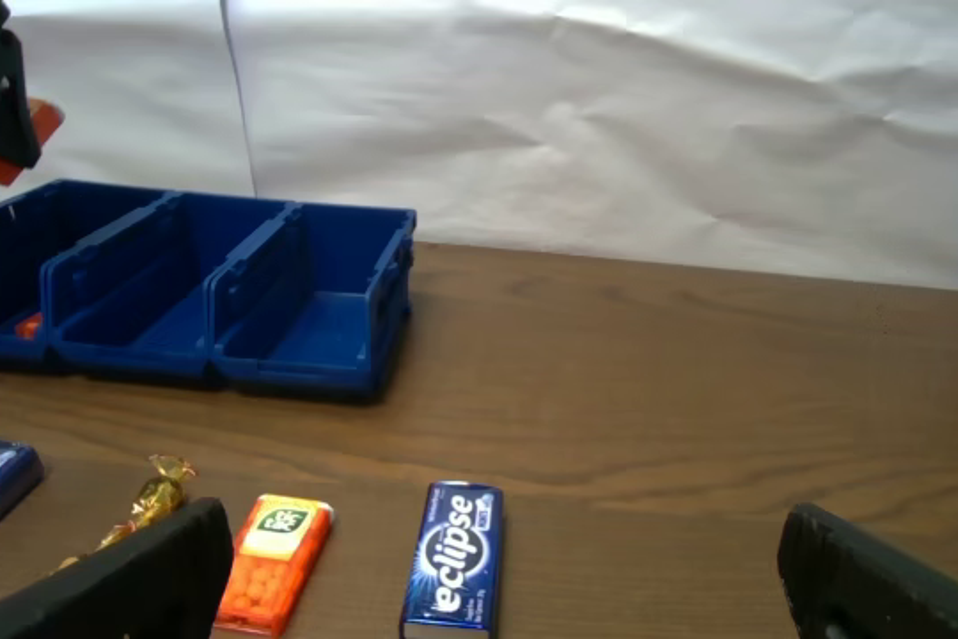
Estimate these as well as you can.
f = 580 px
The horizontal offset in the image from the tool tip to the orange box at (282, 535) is 108 mm left.
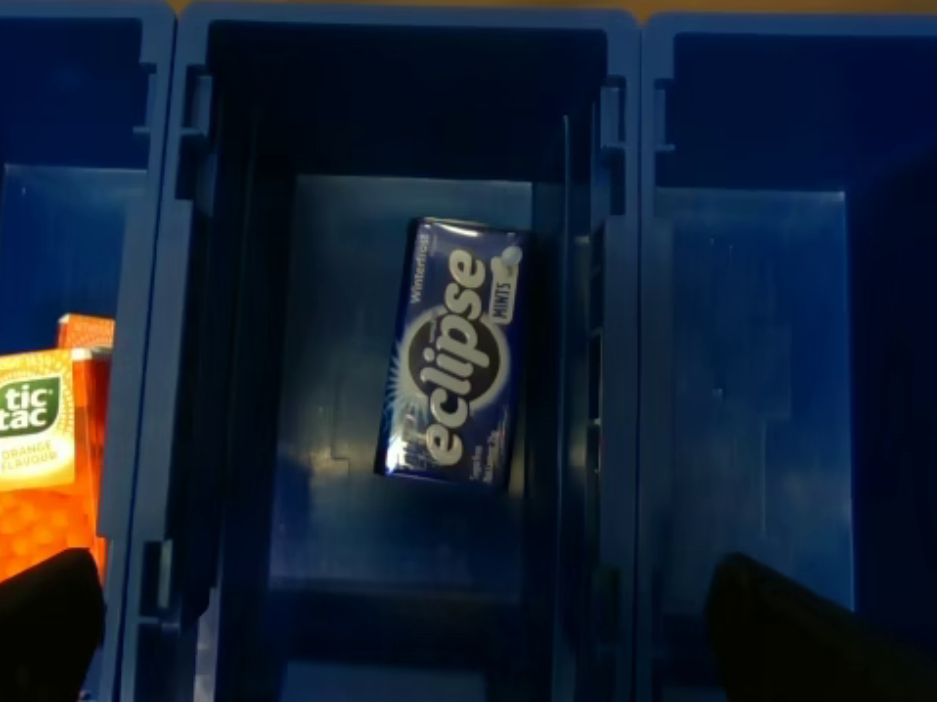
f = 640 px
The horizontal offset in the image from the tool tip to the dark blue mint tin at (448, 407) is 10 mm right.
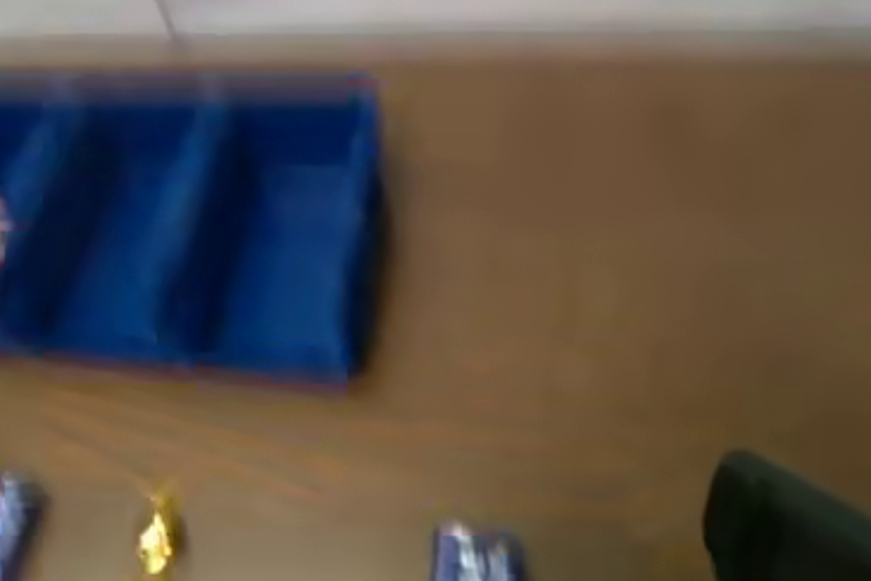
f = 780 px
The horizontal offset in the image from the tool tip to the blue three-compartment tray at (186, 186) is 94 mm left.
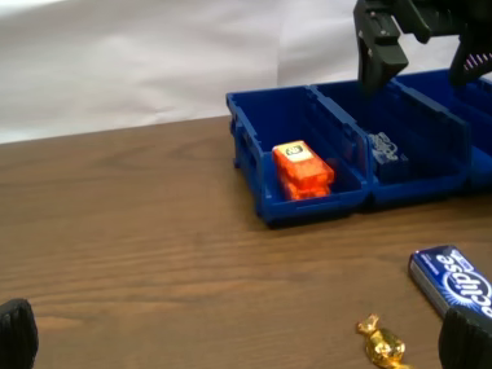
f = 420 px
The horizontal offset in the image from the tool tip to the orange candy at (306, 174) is 54 mm right.
